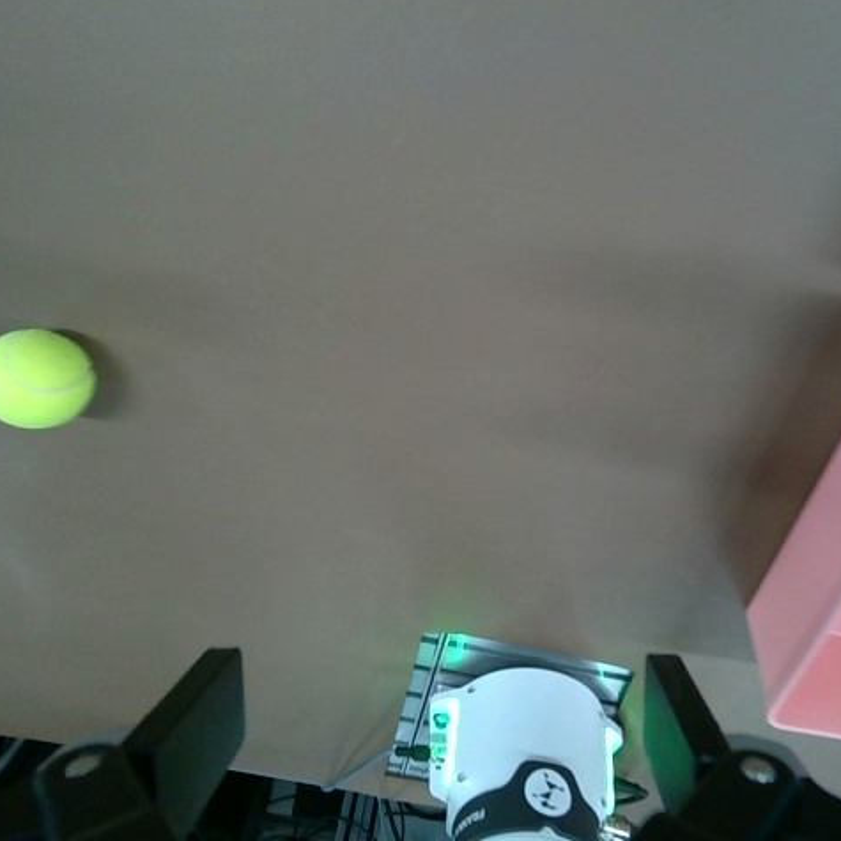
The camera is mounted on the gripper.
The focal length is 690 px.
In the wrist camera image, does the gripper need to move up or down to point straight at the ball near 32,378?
Up
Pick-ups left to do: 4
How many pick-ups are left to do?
There are 4 pick-ups left to do.
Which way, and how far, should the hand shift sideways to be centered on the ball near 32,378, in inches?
11.1 inches to the left
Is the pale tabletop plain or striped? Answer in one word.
Plain
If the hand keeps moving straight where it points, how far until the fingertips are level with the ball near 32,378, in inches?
11.0 inches
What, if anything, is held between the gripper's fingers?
The gripper isn't holding anything.
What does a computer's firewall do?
A firewall monitors network traffic and blocks connections that its rules don't allow.
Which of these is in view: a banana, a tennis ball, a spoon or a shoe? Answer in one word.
Ball
